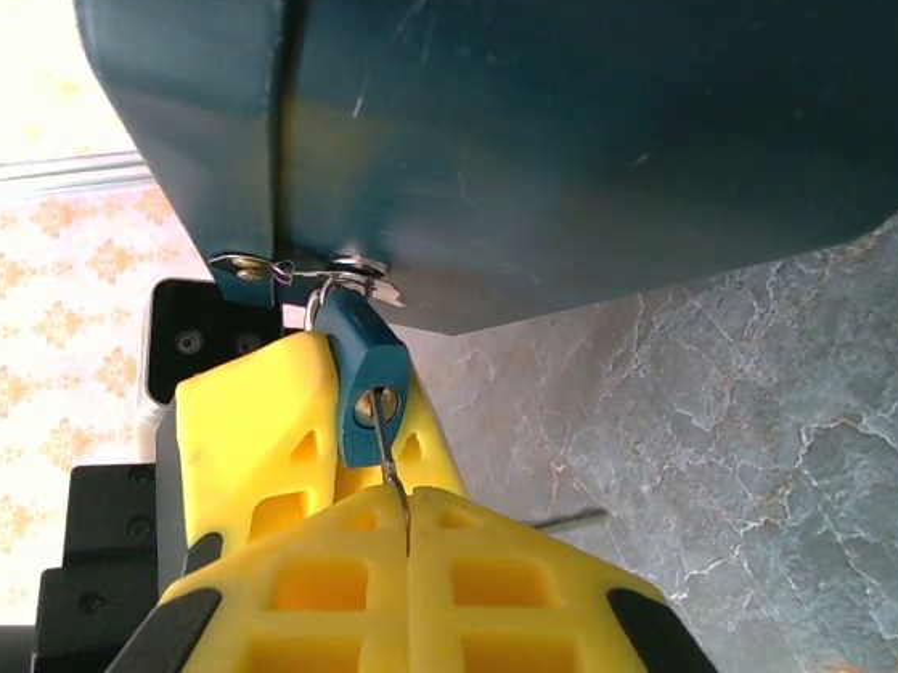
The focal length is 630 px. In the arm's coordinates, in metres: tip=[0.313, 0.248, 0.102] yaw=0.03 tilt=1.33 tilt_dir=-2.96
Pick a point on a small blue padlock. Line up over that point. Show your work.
Small blue padlock: pixel (362, 368)
Spot straight below the gripper: (888, 412)
Offset right in the picture: about -0.023 m
Offset up in the picture: about 0.011 m
Picture right, in the arm's axes = (cos(yaw), sin(yaw)) = (cos(0.03), sin(0.03)) = (1.000, 0.030)
Picture up, in the arm's axes = (-sin(yaw), cos(yaw)) = (-0.030, 1.000)
Move = offset right * picture right + offset up * picture up = -0.023 * (1.000, 0.030) + 0.011 * (-0.030, 1.000) = (-0.023, 0.010) m
Goal = tip + move = (0.313, 0.248) + (-0.023, 0.010) = (0.290, 0.258) m
Distance to move = sqrt((-0.023)^2 + 0.010^2) = 0.025 m
Lined up before moving (within 0.02 m)? 0.025 >= 0.02, so no
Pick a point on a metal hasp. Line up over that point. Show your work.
Metal hasp: pixel (351, 272)
Spot straight below the gripper: (888, 412)
Offset right in the picture: about -0.045 m
Offset up in the picture: about 0.015 m
Picture right, in the arm's axes = (cos(yaw), sin(yaw)) = (cos(0.03), sin(0.03)) = (1.000, 0.030)
Picture up, in the arm's axes = (-sin(yaw), cos(yaw)) = (-0.030, 1.000)
Move = offset right * picture right + offset up * picture up = -0.045 * (1.000, 0.030) + 0.015 * (-0.030, 1.000) = (-0.045, 0.014) m
Goal = tip + move = (0.313, 0.248) + (-0.045, 0.014) = (0.268, 0.262) m
Distance to move = sqrt((-0.045)^2 + 0.014^2) = 0.047 m
Lined up before moving (within 0.02 m)? 0.047 >= 0.02, so no
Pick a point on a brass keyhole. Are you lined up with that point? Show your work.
Brass keyhole: pixel (376, 408)
Spot straight below the gripper: (888, 412)
Offset right in the picture: about -0.021 m
Offset up in the picture: about 0.003 m
Picture right, in the arm's axes = (cos(yaw), sin(yaw)) = (cos(0.03), sin(0.03)) = (1.000, 0.030)
Picture up, in the arm's axes = (-sin(yaw), cos(yaw)) = (-0.030, 1.000)
Move = offset right * picture right + offset up * picture up = -0.021 * (1.000, 0.030) + 0.003 * (-0.030, 1.000) = (-0.021, 0.002) m
Goal = tip + move = (0.313, 0.248) + (-0.021, 0.002) = (0.292, 0.250) m
Distance to move = sqrt((-0.021)^2 + 0.002^2) = 0.021 m
Lined up (within 0.02 m)? 0.021 >= 0.02, so no
